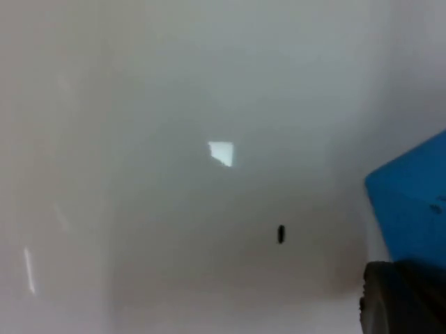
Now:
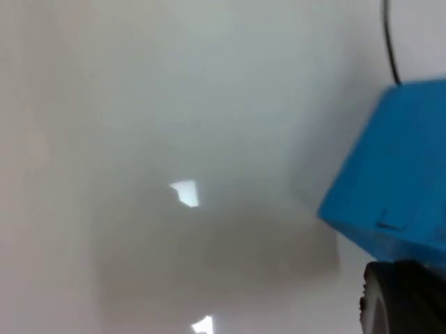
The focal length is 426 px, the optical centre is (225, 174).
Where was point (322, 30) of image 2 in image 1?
out of view
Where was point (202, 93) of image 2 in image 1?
out of view
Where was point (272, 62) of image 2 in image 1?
out of view
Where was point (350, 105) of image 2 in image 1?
out of view
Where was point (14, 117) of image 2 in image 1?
out of view
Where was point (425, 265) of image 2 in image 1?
on the gripper
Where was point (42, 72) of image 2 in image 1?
out of view
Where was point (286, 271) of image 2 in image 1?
out of view
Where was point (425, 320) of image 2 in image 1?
on the gripper
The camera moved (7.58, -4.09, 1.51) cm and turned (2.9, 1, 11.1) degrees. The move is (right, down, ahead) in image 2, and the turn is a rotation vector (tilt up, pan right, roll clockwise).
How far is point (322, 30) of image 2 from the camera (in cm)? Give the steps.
Match in image 1: out of view, so can't triangulate
Depth ≈ 15.7 cm
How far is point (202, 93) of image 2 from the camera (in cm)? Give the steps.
Match in image 1: out of view, so can't triangulate
Depth ≈ 14.1 cm
